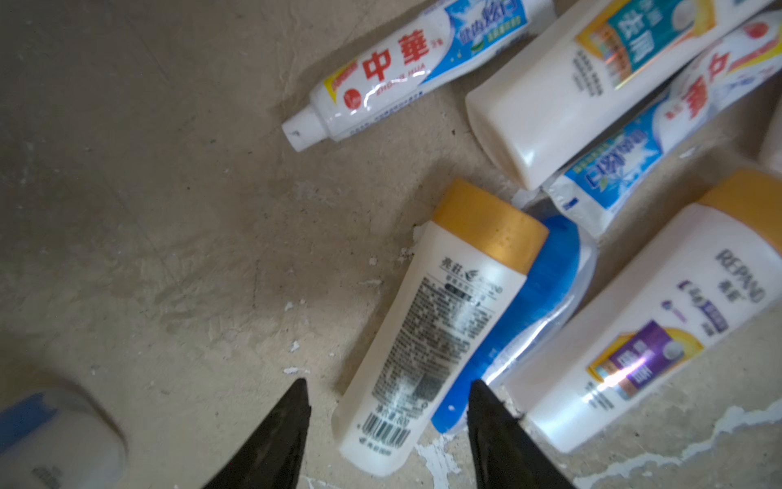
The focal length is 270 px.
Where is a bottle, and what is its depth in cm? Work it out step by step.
Pixel: (479, 247)
Opposite edges: (357, 466), (504, 202)
Size in the image = √((504 − 357)² + (466 − 202)²) = 302 px
True size ≈ 11.7 cm
Depth = focal length × true size ÷ size in the image = 270 × 11.7 ÷ 302 = 10.5 cm
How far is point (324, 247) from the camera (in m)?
0.12
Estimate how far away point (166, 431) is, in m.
0.15
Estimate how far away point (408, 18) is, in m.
0.10
